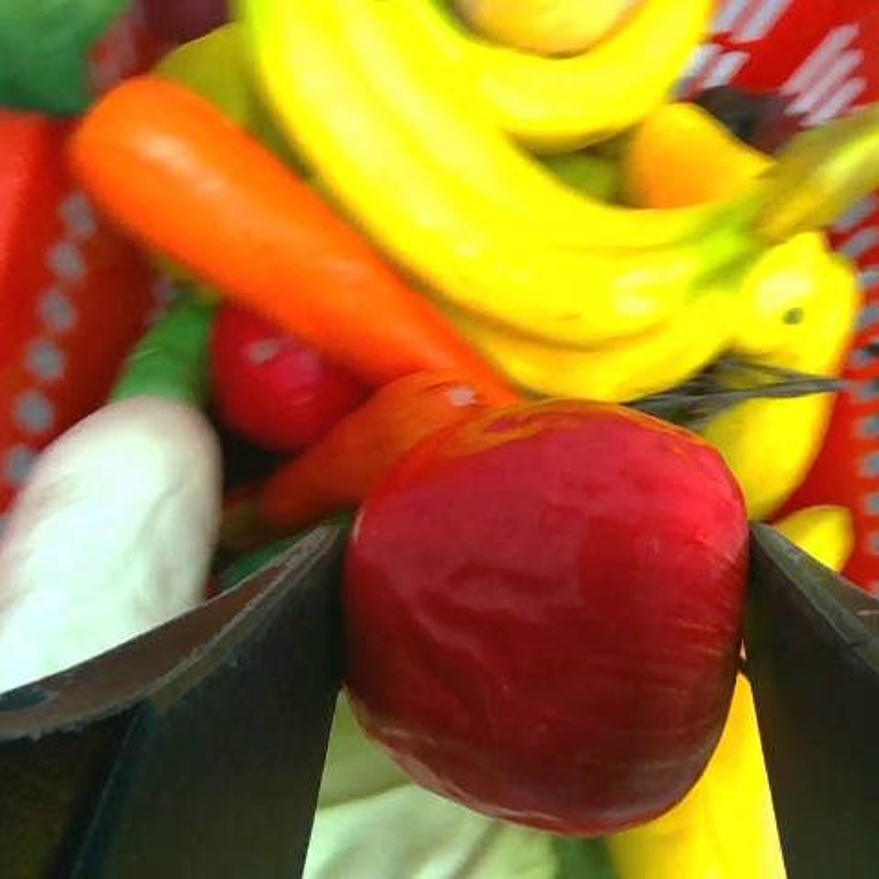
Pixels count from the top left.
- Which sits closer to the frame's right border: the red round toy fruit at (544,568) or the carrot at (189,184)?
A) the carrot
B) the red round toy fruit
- B
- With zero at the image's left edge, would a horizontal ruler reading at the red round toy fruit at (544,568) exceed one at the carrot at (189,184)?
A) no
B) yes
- B
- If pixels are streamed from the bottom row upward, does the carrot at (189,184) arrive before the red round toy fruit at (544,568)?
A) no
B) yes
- A
